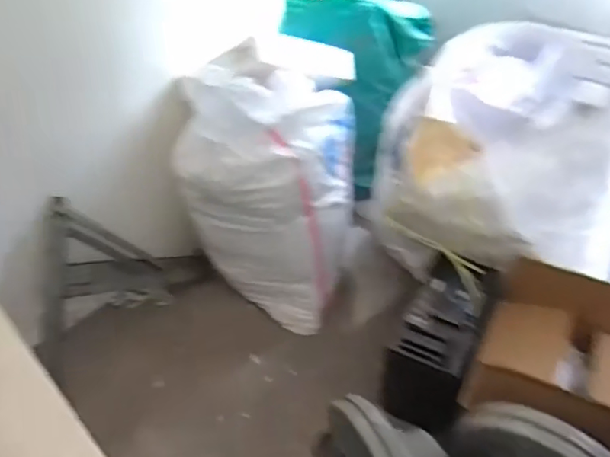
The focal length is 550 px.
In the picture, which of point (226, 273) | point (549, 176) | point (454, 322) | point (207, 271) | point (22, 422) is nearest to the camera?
point (22, 422)

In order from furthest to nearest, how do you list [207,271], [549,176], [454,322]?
[207,271], [549,176], [454,322]

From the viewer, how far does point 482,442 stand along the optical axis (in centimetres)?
109.8

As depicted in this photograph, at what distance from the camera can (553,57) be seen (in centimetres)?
154.8

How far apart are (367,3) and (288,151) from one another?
0.543 m

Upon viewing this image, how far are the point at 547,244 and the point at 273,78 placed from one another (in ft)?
2.762

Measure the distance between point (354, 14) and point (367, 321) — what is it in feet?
2.898

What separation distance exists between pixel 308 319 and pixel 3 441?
1104mm

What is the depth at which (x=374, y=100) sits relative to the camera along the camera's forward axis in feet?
5.458

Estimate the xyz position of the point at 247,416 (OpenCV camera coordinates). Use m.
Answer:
(-0.171, 0.555, 1.582)

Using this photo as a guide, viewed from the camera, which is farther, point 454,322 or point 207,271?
point 207,271

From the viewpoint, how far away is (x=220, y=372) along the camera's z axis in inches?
64.60

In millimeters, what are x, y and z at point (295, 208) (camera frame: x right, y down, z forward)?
(-27, -49, 1394)

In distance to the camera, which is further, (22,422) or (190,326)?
(190,326)

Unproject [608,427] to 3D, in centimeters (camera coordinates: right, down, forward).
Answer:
(57.0, 37.8, 105.9)

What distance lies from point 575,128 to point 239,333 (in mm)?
1073

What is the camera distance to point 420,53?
1631 millimetres

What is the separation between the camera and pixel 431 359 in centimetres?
124.1

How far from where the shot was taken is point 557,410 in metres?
1.098

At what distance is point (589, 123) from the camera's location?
1372mm

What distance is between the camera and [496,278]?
1.461 meters

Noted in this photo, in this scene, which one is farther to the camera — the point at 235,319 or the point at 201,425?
the point at 235,319

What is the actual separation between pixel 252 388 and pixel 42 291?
0.660 meters
